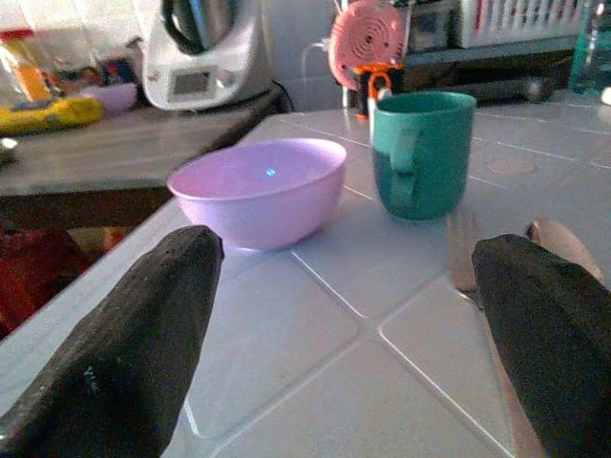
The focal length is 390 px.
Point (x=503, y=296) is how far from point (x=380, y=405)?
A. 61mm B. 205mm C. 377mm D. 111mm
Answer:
D. 111mm
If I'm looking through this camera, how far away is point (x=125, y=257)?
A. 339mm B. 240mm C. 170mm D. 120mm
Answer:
A. 339mm
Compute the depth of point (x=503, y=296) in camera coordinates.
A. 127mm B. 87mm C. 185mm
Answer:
B. 87mm
